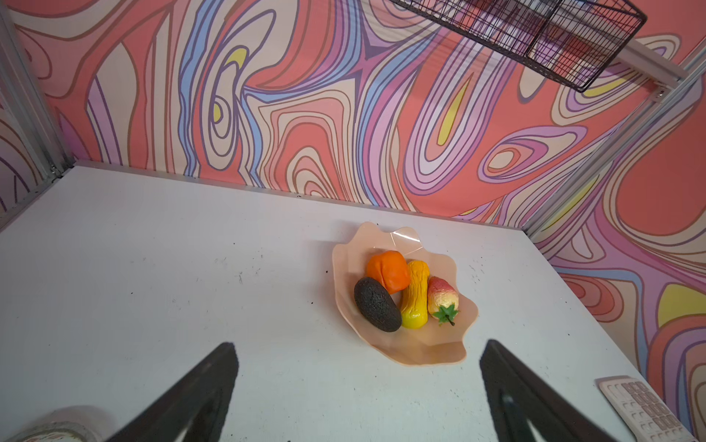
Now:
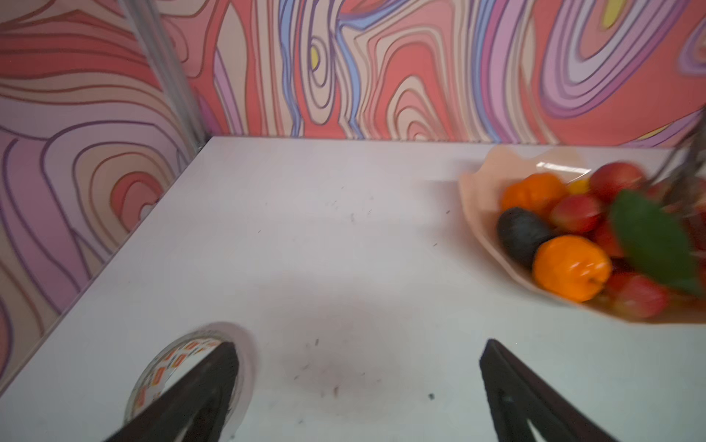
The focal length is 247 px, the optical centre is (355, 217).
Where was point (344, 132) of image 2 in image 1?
[244, 180]
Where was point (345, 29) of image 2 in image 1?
[250, 98]
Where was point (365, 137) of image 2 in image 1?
[265, 187]
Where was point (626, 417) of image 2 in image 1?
[415, 428]
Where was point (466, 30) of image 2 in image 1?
[352, 124]
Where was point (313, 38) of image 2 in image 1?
[217, 97]
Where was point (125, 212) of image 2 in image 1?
out of view
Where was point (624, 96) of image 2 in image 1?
[452, 187]
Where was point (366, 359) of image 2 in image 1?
[235, 420]
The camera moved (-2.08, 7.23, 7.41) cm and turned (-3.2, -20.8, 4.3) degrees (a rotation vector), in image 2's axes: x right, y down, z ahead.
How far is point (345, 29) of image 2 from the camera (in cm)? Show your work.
In image 1: (250, 98)
Lens distortion: small, but non-square pixels can throw off triangulation
Depth by eye ≈ 42.2 cm
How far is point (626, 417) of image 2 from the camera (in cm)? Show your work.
In image 1: (415, 428)
Lens distortion: small, but non-square pixels can throw off triangulation
Depth by eye ≈ 21.0 cm
